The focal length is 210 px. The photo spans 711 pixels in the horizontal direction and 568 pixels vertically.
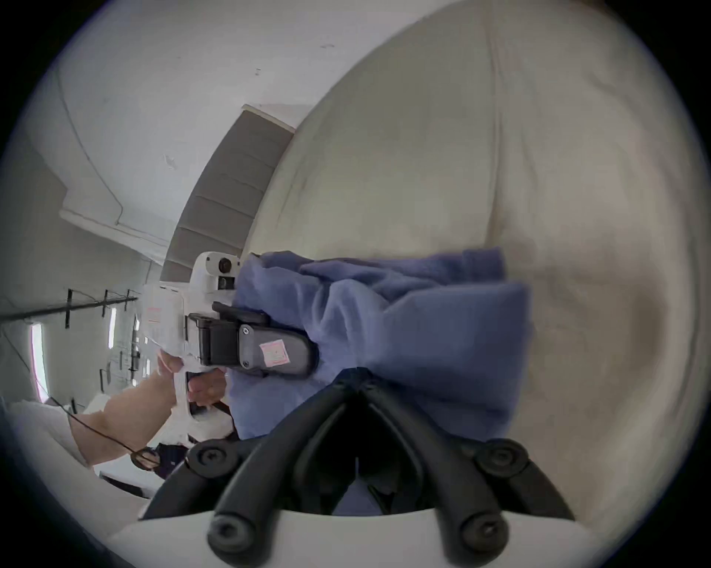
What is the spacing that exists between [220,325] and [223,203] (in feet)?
3.143

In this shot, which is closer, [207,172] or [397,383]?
[397,383]

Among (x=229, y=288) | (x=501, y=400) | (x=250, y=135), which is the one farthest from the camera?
(x=250, y=135)

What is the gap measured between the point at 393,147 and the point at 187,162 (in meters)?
2.243

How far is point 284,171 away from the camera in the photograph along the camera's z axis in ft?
2.160

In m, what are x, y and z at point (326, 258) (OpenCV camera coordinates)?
(-0.032, -0.029, 0.231)

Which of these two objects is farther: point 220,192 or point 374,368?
point 220,192

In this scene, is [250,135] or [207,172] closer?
[207,172]

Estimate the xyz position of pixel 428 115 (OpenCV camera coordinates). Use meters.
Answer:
(0.075, -0.175, 0.164)

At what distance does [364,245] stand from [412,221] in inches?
2.01

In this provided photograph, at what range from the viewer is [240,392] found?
14.9cm

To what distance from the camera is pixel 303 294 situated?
0.144 metres

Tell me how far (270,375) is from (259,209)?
2.933ft

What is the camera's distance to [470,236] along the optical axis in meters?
0.112

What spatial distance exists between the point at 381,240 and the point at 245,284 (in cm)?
11.9

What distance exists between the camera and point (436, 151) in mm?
145

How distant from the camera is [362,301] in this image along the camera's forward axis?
4.76 inches

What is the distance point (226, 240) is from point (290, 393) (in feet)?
3.067

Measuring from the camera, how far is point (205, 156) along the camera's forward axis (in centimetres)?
130.3

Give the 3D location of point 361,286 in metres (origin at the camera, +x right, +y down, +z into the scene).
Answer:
(0.004, 0.001, 0.127)

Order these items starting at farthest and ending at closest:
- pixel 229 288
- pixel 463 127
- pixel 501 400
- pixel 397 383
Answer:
1. pixel 229 288
2. pixel 463 127
3. pixel 397 383
4. pixel 501 400

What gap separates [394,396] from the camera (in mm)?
77

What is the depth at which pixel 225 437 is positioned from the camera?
0.193 meters
